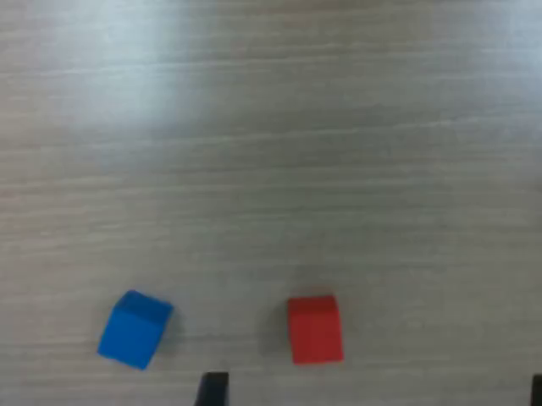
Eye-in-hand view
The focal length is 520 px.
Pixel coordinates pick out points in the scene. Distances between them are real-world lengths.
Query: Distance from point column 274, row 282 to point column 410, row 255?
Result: About 0.073 m
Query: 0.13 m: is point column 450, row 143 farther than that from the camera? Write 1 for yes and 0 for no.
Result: 1
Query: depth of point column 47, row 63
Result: About 0.259 m
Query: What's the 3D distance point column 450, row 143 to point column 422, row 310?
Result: About 0.089 m
